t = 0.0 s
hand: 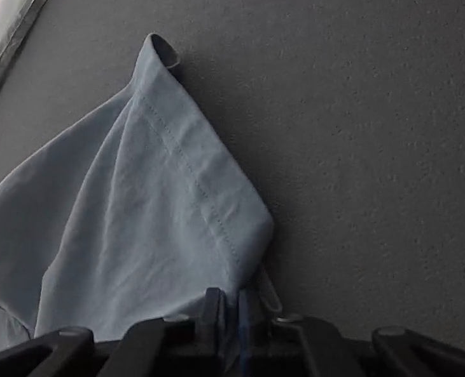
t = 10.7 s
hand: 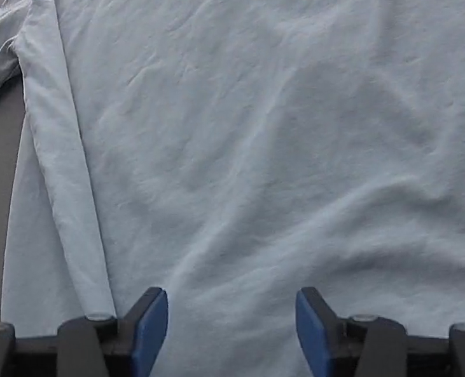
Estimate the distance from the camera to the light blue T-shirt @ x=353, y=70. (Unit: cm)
21.7 cm.
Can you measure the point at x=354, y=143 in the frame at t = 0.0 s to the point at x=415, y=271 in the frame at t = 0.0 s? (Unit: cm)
5.2 cm.
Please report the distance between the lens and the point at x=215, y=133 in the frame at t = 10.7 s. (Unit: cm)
24.6 cm.
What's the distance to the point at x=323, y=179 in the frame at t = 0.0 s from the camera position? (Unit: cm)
16.8 cm.
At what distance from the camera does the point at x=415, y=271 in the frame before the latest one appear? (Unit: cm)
13.8 cm.
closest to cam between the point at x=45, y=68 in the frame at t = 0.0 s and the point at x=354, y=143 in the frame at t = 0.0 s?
The point at x=354, y=143 in the frame at t = 0.0 s.
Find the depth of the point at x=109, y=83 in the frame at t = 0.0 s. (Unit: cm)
27.0 cm.
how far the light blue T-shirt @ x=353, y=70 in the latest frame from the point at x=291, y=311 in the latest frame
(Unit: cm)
11.6 cm.
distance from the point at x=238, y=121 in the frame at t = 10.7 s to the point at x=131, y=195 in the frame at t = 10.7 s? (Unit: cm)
7.1 cm.
